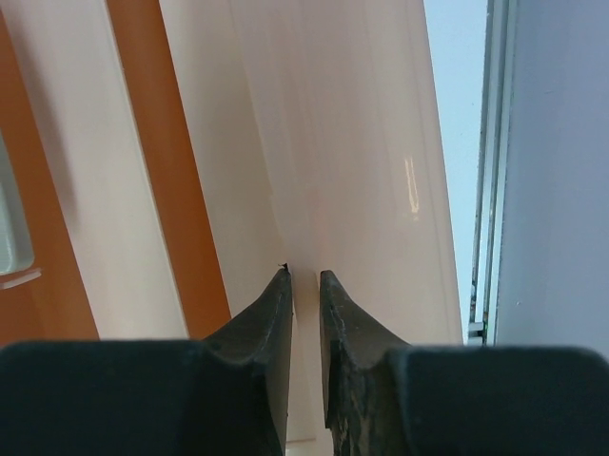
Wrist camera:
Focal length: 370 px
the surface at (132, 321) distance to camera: 17.6 centimeters
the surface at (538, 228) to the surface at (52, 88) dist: 44.5 centimeters
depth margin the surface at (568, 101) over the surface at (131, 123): 20.1 centimeters
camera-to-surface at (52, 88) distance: 15.7 centimeters
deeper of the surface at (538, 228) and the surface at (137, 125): the surface at (538, 228)
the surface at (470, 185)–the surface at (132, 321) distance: 34.5 centimeters
